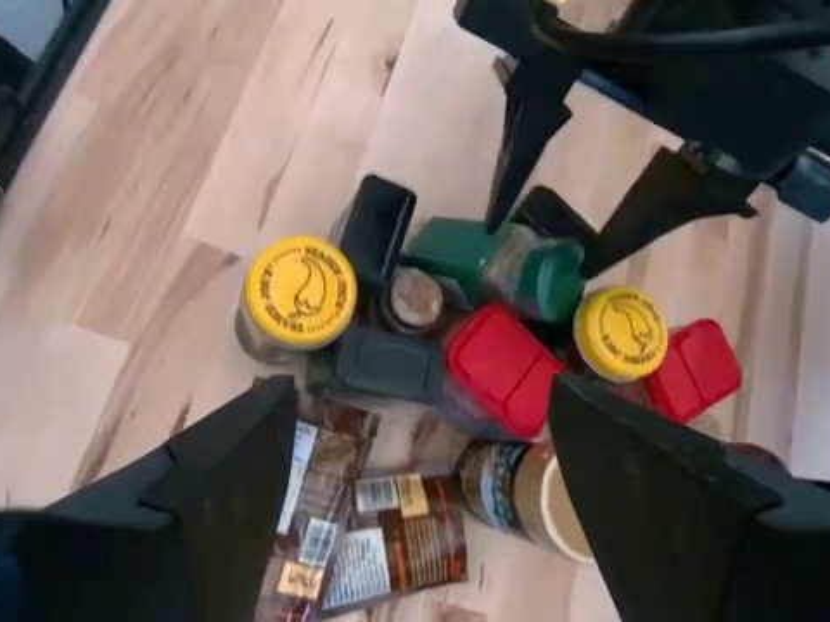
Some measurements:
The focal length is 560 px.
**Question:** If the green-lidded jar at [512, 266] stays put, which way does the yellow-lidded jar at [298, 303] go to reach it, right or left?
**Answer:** right

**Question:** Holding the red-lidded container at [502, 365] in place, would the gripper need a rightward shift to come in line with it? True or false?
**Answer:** true

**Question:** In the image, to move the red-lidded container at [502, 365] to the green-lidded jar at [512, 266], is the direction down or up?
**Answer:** up

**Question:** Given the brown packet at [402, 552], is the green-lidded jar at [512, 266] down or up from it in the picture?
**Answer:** up

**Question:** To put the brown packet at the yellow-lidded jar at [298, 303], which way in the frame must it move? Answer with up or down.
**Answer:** up

